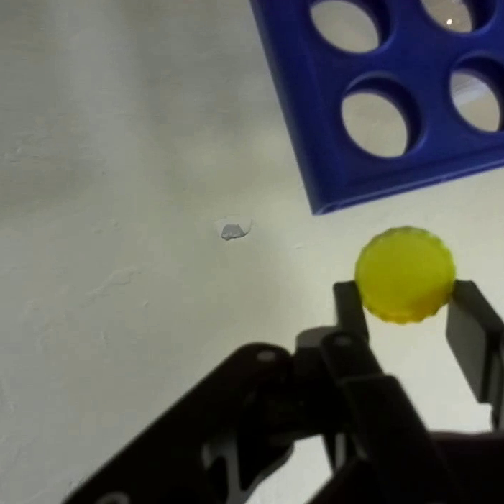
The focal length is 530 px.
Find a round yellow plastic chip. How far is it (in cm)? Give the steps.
Pixel: (403, 271)
Endpoints: (358, 291), (452, 258)
Size in pixels = sqrt((452 - 358)**2 + (291 - 258)**2) = 100 px
Real size ~ 3.0 cm
Depth = focal length * real size / size in pixels = 530 * 3.0 / 100 = 15.9 cm
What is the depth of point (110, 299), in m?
0.271
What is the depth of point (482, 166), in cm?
15.3
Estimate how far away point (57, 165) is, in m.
0.272
